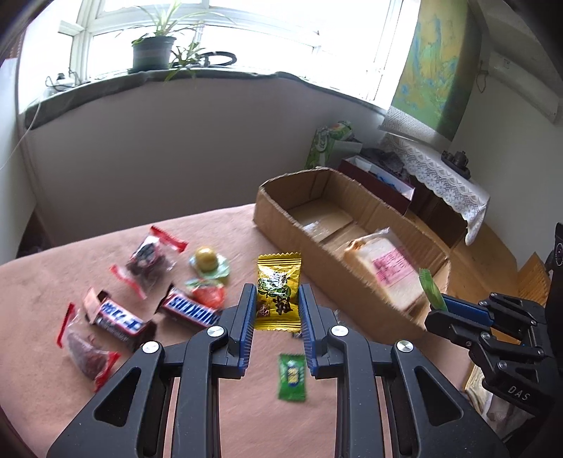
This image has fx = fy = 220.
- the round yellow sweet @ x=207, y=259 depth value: 23.1cm.
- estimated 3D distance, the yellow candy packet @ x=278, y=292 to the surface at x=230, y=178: 73.7cm.
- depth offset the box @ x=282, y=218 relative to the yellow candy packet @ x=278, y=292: 12.5cm.
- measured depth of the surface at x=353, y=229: 34.5cm.
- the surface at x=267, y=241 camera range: 29.0cm.
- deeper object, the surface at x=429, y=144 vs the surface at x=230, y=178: The surface at x=429, y=144.
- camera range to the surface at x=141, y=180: 59.3cm.
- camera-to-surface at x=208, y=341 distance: 7.2cm.
